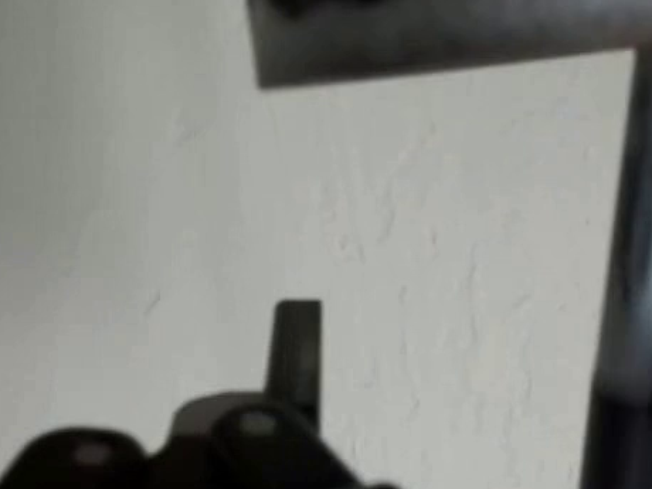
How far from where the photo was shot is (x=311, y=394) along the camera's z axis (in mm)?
133

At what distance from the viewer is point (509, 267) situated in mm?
308

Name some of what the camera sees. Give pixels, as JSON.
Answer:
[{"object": "black marker", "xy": [648, 274]}]

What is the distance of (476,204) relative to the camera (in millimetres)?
303

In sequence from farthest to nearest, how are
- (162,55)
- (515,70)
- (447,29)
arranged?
(515,70), (162,55), (447,29)

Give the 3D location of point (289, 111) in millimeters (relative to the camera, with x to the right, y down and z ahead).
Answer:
(-10, -36, 284)

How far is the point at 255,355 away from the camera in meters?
0.287

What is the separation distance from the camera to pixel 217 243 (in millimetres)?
281

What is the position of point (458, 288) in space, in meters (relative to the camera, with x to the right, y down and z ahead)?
(0.039, 0.013, 0.304)

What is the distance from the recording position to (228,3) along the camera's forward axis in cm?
27.7

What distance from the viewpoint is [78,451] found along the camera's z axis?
0.114m

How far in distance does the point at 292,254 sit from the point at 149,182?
0.044 m

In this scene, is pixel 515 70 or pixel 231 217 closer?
pixel 231 217

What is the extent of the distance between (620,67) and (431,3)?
229 millimetres

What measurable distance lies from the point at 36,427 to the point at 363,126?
12.0 cm

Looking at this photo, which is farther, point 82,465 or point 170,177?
point 170,177

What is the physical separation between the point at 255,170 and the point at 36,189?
0.058 m

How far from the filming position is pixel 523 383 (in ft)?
1.026
